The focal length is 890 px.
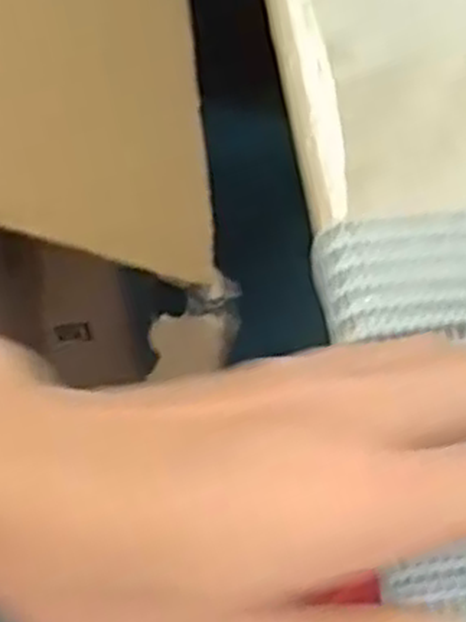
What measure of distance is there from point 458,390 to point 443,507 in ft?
0.100

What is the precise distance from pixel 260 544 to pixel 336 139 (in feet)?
0.620

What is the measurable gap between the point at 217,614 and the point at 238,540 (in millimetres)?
15

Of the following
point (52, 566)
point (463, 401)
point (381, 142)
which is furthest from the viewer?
point (381, 142)

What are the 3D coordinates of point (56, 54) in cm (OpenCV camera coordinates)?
(-18.3, -27.0, 94.6)

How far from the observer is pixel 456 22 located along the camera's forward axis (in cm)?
36.0

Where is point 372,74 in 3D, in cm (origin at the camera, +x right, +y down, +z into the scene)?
(5.5, -9.3, 34.3)

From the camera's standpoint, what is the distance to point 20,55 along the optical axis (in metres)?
0.942

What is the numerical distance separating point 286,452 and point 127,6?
0.827 m

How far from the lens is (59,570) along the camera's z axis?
172mm

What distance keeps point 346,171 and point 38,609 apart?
0.195 meters

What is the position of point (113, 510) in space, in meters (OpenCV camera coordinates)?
(-0.022, 0.038, 0.173)

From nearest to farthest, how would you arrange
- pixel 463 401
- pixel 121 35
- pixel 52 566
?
pixel 52 566 < pixel 463 401 < pixel 121 35

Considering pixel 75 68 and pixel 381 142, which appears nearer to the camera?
pixel 381 142

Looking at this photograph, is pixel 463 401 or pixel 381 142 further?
pixel 381 142

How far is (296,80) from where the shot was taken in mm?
341

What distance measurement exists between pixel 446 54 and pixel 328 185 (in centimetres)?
8.7

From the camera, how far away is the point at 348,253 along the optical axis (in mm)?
305

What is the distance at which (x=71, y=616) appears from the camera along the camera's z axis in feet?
0.573

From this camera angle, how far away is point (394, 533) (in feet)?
0.574

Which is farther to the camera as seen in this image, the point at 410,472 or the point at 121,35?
the point at 121,35

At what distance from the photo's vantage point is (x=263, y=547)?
172 millimetres

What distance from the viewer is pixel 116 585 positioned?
0.563 feet
